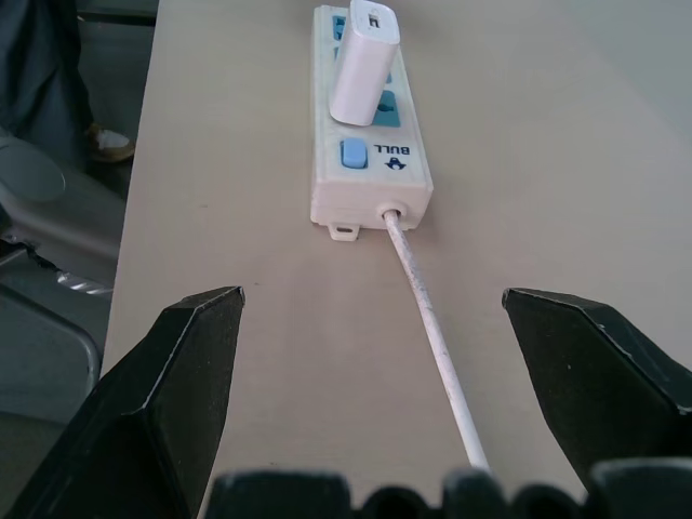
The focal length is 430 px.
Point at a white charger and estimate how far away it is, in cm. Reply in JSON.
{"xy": [371, 31], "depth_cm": 19.2}
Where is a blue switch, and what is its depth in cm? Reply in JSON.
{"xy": [354, 150], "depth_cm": 20.8}
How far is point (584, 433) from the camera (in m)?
0.07
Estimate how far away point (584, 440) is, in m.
0.07
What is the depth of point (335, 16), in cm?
27.8
